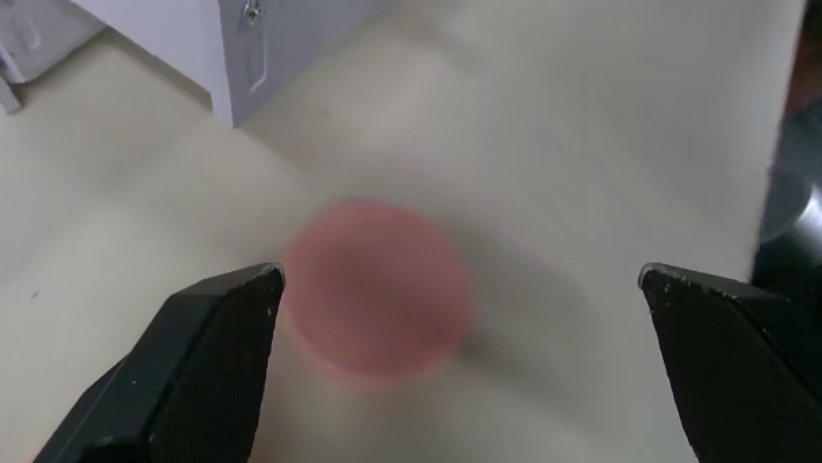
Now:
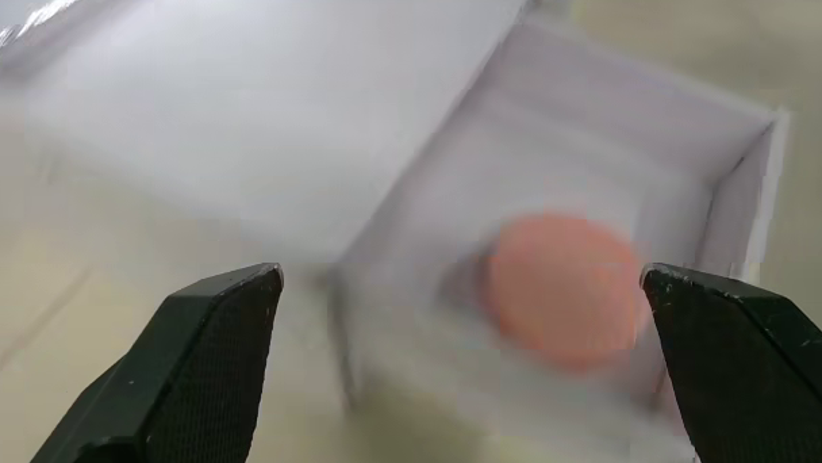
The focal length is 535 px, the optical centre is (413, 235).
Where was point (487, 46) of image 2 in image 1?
out of view
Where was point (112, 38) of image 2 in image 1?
out of view
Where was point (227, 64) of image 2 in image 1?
out of view
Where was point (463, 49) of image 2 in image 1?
out of view
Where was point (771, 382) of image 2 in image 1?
on the gripper
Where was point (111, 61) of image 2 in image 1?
out of view
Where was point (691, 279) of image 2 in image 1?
on the gripper
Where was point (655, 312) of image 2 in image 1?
on the gripper
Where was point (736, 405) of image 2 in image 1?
on the gripper
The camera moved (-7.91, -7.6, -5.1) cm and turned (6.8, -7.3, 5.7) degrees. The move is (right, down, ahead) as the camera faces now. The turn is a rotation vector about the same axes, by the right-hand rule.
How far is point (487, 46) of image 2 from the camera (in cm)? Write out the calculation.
Match in image 1: out of view, so can't triangulate
Depth by eye ≈ 18.2 cm
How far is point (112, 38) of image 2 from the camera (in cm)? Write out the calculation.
Match in image 1: out of view, so can't triangulate
Depth by eye ≈ 17.7 cm
